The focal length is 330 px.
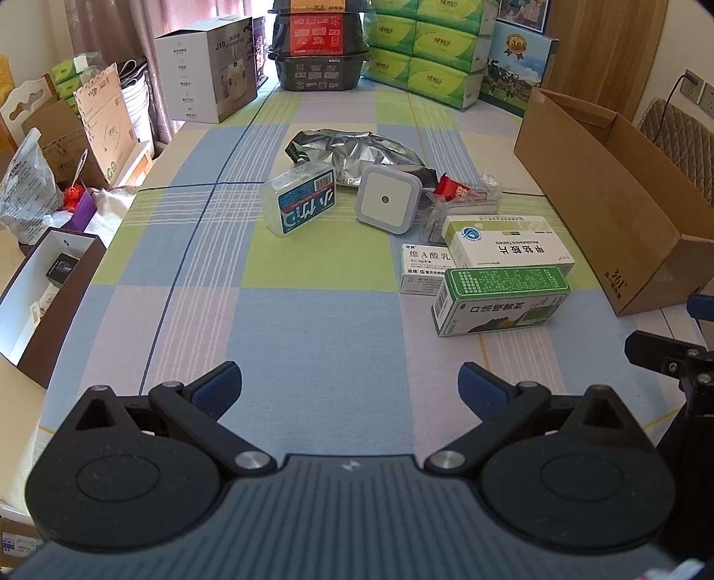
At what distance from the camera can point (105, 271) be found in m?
0.306

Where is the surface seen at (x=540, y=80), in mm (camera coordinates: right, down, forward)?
(387, -426, 508)

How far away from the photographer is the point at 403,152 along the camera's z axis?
33.9cm

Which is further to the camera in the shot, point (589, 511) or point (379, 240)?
point (379, 240)

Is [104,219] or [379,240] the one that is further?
[104,219]

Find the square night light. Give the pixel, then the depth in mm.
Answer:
[388, 200], 336 mm

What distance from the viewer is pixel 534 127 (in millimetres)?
412

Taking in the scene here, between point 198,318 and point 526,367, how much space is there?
0.293 m

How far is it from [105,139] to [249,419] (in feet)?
3.852

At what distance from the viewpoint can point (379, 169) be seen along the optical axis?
0.327 meters

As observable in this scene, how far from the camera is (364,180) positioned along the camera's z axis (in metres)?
0.338

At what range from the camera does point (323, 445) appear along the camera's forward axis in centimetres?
22.0

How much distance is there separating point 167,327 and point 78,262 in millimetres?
477

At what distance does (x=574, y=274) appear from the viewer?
329 mm

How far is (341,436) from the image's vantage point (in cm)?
22.4

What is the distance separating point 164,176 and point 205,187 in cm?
8.8

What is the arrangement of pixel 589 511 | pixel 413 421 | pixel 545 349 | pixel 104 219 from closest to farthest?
pixel 589 511 → pixel 413 421 → pixel 545 349 → pixel 104 219

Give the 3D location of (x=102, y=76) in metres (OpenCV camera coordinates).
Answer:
(-0.894, -0.759, 0.755)
